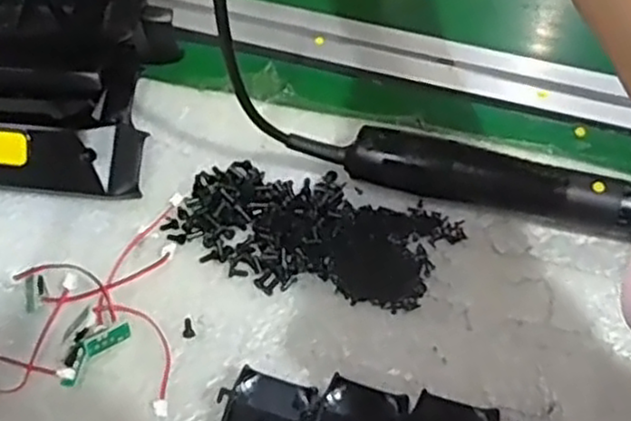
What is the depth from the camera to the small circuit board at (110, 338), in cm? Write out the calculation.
Edges: (84, 350), (130, 328)
Real span across the line of sight ≈ 3.2 cm
Span in pixels = √((130 - 84)² + (350 - 328)²) = 51 px
Focal length ≈ 720 px
Distance = focal length · real span / span in pixels = 720 · 3.2 / 51 = 45.2 cm
